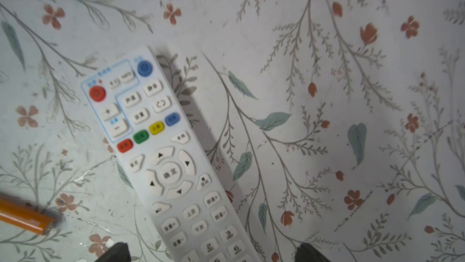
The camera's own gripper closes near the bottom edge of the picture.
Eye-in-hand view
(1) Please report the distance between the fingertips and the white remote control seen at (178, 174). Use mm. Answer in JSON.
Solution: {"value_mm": 46}
